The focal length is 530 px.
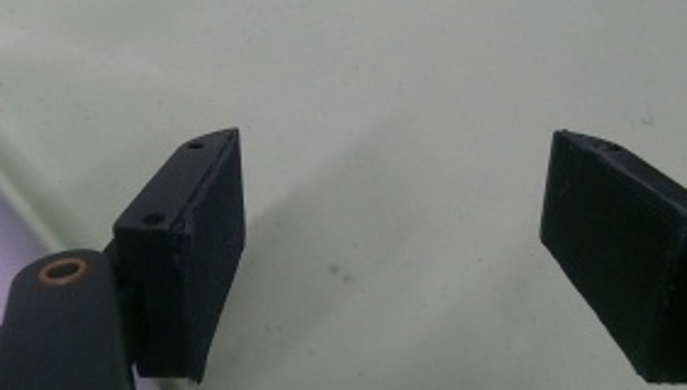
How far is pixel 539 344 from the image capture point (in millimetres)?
139

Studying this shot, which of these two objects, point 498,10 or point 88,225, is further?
point 498,10

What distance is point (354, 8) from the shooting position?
166 mm

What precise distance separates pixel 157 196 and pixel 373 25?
0.112 m

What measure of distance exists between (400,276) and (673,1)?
0.597ft

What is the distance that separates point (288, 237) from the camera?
0.432ft

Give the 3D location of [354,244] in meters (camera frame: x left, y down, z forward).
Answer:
(-0.003, 0.013, 0.136)

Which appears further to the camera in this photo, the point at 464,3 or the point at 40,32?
the point at 464,3

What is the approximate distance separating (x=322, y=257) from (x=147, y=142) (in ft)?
0.171

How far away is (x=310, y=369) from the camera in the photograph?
0.396ft

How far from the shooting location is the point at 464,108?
163 millimetres

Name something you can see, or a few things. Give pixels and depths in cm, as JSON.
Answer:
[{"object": "tray", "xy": [410, 25], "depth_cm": 17.1}]

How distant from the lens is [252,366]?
0.385ft

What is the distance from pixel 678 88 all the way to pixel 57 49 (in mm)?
210

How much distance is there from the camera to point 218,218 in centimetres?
8.4

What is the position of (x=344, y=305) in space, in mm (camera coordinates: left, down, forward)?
(0, 26, 129)

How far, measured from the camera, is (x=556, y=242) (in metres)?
0.101

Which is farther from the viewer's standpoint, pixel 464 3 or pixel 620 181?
pixel 464 3
